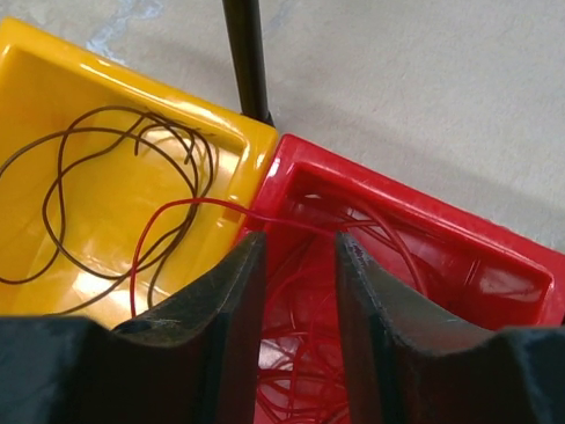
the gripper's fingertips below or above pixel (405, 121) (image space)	below
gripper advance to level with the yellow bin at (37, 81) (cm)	6.8
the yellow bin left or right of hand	left
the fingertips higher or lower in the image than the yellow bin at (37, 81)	lower
